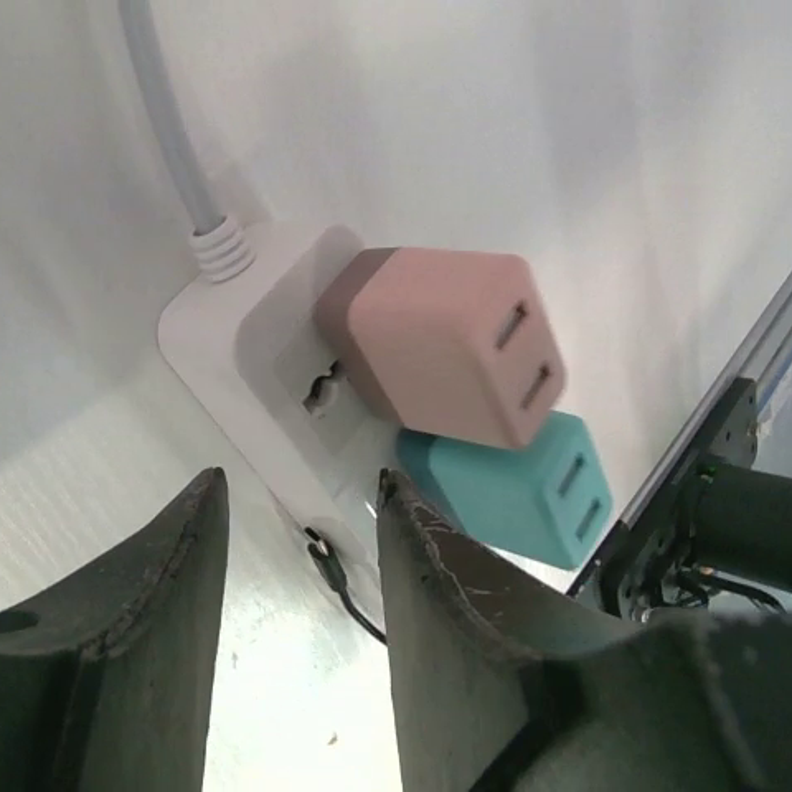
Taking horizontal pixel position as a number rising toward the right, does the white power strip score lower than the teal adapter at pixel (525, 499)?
Yes
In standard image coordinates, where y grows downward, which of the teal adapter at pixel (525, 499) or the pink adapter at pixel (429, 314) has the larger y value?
The teal adapter
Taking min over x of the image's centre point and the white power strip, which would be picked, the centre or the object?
The object
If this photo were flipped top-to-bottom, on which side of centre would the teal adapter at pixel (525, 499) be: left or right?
Right
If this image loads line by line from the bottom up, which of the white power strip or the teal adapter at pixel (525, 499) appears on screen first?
The teal adapter
